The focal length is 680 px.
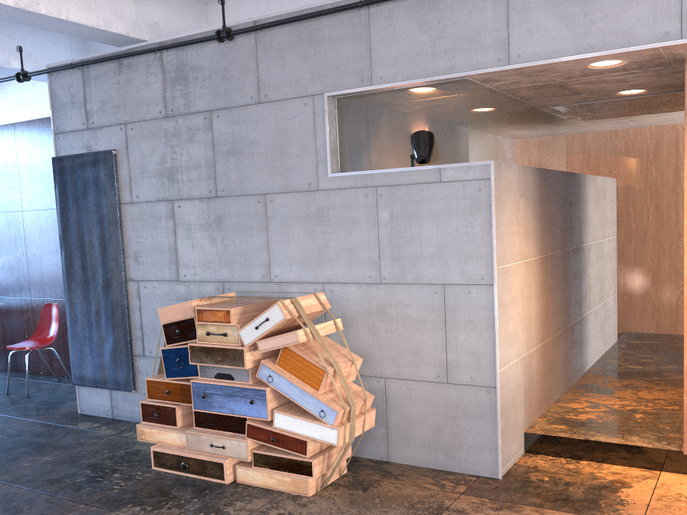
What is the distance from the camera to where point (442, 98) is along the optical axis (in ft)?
15.3

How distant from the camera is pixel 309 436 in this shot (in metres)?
4.42

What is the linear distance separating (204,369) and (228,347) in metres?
0.38

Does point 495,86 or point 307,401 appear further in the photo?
point 495,86

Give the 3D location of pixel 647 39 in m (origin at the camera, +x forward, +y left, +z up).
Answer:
(3.84, -1.74, 1.25)

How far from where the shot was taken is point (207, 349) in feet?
15.7

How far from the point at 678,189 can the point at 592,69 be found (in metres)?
4.56

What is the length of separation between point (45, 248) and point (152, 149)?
3.34 metres

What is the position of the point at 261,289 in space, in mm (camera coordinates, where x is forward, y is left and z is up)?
(5494, 658, -257)

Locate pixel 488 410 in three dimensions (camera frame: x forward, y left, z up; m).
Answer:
(4.52, -0.99, -1.04)

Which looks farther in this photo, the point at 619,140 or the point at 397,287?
the point at 619,140

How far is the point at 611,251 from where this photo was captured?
25.5 ft

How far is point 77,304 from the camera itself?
6.67m

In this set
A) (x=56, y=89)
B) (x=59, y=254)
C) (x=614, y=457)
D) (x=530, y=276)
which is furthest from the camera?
(x=59, y=254)

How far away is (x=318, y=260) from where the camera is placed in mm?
5173

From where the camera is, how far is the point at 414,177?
469cm

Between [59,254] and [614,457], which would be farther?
[59,254]

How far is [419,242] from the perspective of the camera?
15.4 ft

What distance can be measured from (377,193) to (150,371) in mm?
2859

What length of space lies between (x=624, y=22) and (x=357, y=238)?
2.23 meters

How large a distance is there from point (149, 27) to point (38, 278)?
3913 millimetres

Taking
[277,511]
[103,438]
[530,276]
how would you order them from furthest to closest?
[103,438], [530,276], [277,511]

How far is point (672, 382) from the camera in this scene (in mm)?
6088
